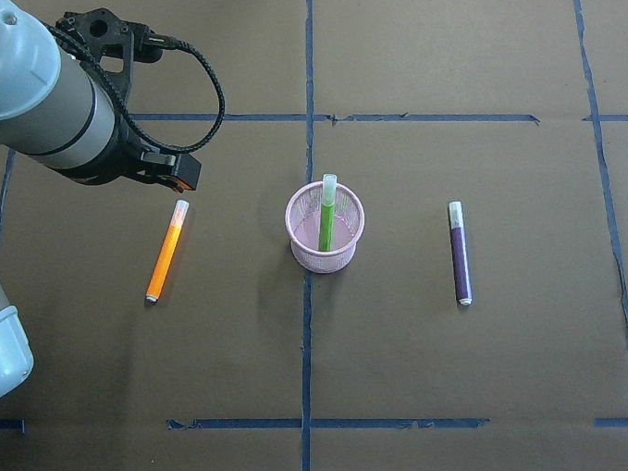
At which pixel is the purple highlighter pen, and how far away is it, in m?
(456, 209), 0.853 m
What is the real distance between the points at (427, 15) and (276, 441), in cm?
62.9
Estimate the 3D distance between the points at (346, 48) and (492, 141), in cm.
24.7
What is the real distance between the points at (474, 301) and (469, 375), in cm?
9.1
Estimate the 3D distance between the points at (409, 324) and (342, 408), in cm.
12.9
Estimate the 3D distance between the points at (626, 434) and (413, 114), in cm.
47.5
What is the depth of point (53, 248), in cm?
82.6
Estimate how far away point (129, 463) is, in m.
0.738
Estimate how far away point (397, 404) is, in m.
0.763
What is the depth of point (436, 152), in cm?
88.4
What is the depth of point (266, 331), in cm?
79.3
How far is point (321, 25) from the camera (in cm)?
94.7
